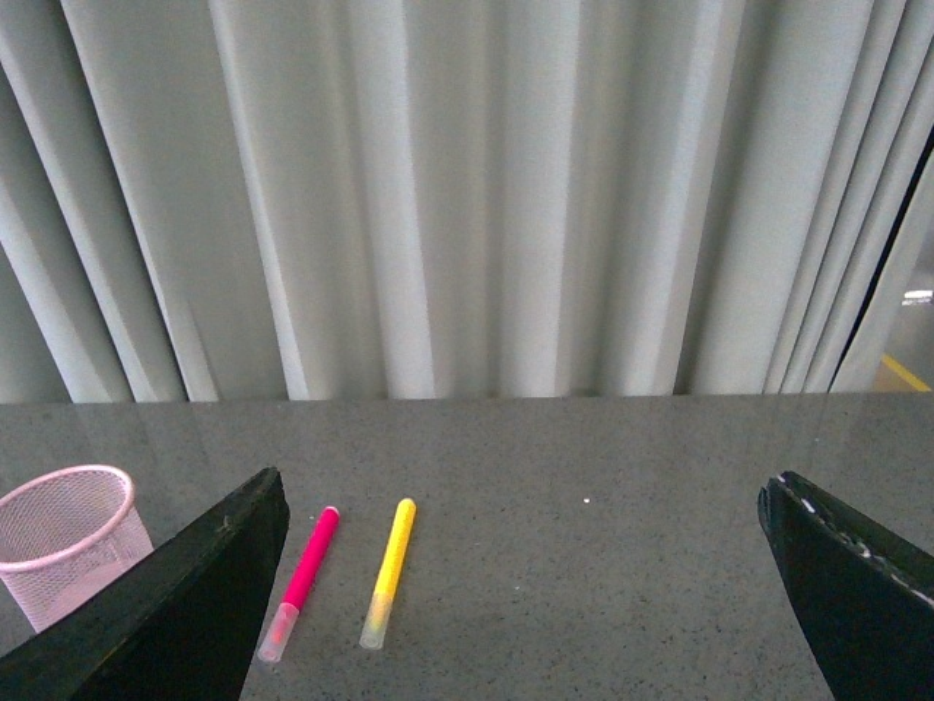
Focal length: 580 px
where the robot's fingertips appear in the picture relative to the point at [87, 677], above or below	Above.
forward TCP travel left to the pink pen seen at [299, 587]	20 cm.
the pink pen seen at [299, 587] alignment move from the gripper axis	Left by 13 cm, down by 28 cm.
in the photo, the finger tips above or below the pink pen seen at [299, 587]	Above.
